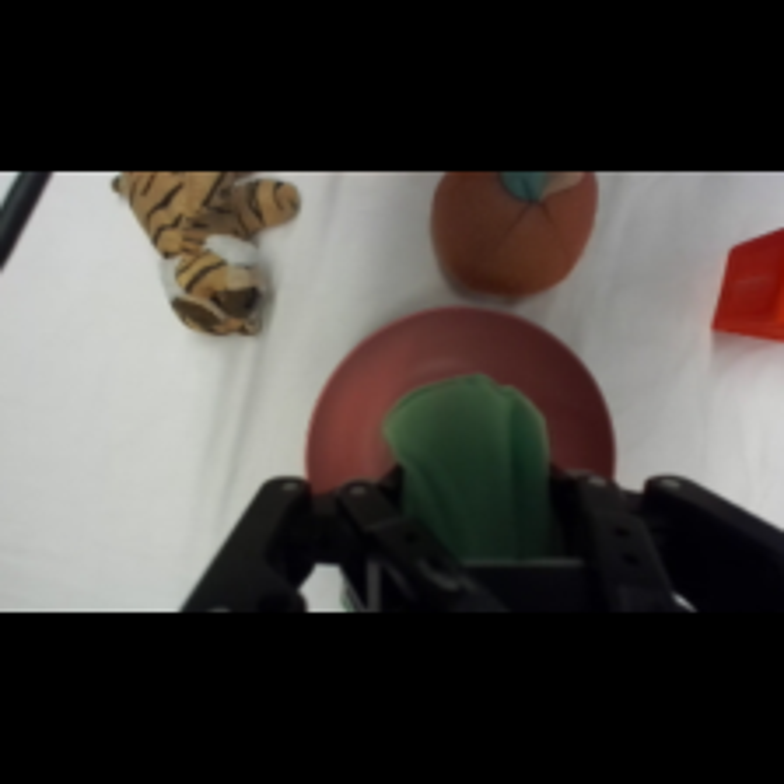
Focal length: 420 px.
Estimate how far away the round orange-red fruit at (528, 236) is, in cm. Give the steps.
Real size: about 8.7 cm
Edges: (432, 236), (589, 236)
Apparent size = 589 - 432 = 157 px
Distance from the camera = focal length * real size / apparent size = 420 * 8.7 / 157 = 23.3 cm
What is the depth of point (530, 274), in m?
0.239
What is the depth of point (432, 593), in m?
0.074
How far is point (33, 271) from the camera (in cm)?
30.4
